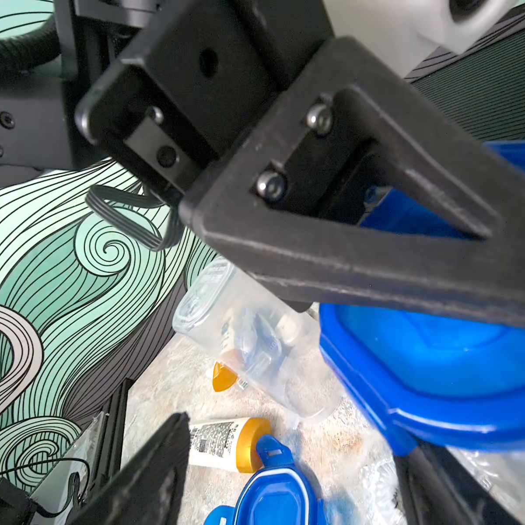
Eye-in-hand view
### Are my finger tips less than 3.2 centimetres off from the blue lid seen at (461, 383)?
no

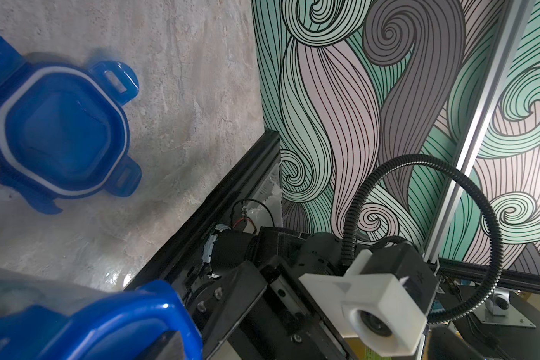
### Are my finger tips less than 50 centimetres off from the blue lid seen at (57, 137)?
yes

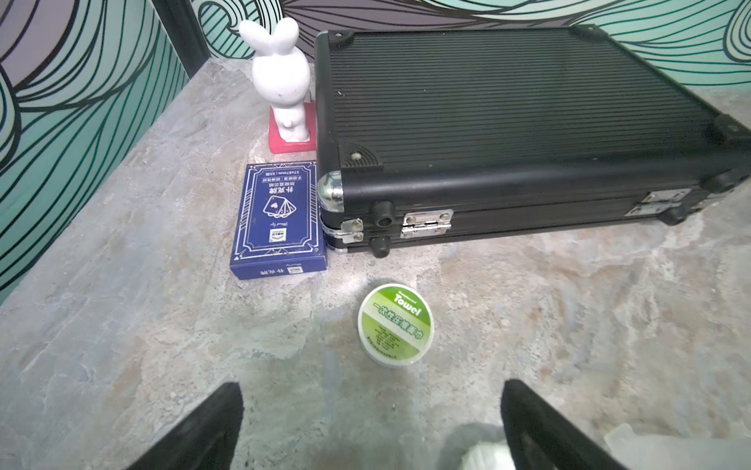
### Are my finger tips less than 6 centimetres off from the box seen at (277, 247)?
no

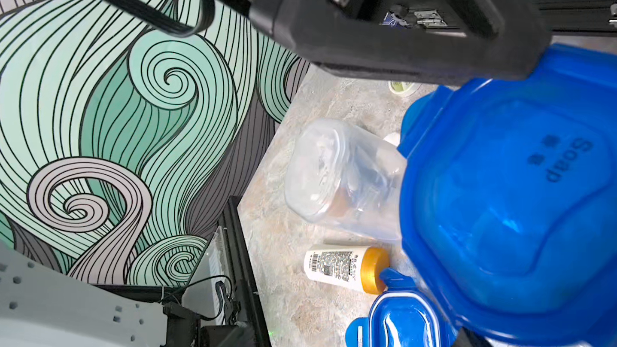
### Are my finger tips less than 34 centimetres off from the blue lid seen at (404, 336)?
yes

